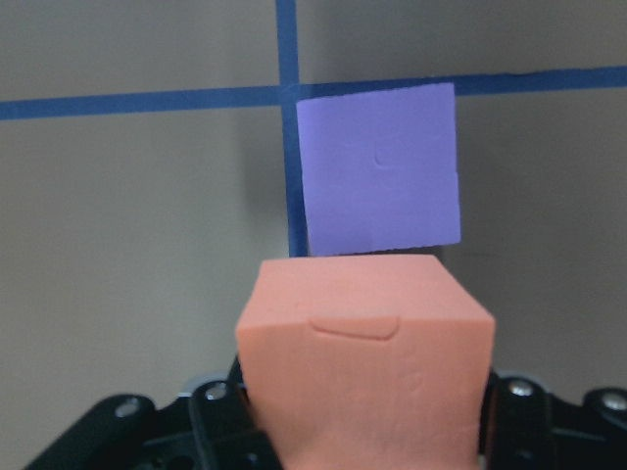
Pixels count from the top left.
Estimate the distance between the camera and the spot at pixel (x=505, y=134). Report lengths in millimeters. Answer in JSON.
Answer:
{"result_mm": 227}
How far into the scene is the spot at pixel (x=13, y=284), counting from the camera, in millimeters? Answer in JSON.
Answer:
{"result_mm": 260}
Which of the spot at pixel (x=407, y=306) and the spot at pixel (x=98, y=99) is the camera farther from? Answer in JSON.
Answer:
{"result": "spot at pixel (x=98, y=99)"}
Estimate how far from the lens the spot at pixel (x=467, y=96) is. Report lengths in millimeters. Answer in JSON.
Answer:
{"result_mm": 225}
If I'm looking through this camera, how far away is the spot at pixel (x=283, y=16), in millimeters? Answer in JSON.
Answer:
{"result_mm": 225}
